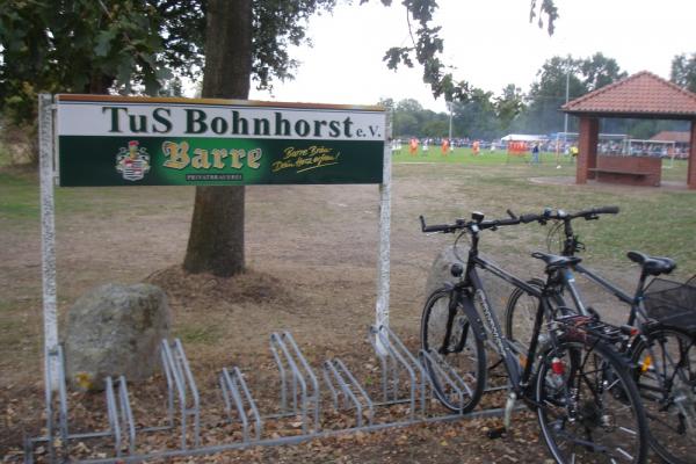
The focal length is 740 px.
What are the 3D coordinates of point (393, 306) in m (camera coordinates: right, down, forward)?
(0.45, 0.74, 7.29)

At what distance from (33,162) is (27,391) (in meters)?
23.7

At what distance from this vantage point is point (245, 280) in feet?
23.6

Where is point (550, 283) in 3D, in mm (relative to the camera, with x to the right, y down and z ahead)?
(1097, 280, 4016)

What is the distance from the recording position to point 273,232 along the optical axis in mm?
12711

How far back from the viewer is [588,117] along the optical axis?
24797mm

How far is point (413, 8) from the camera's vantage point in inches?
264

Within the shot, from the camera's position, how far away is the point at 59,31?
15.8 feet

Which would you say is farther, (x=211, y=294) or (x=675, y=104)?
(x=675, y=104)

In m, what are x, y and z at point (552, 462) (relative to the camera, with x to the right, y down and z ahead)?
(1.05, 1.18, 3.79)

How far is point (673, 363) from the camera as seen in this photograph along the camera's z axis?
366 cm

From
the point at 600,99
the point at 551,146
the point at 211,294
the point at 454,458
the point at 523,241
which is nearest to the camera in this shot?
the point at 454,458

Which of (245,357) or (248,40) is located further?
(248,40)

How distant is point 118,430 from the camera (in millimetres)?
3684

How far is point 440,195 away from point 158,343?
16.2 m

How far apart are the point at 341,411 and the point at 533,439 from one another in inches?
43.6

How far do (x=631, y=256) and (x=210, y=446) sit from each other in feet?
8.02

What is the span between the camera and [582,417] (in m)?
3.54

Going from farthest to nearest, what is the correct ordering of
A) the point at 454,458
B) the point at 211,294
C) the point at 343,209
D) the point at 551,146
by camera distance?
the point at 551,146 > the point at 343,209 > the point at 211,294 > the point at 454,458

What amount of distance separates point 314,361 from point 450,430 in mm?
1438

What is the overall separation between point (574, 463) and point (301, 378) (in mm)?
1502

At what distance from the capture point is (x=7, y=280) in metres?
8.20
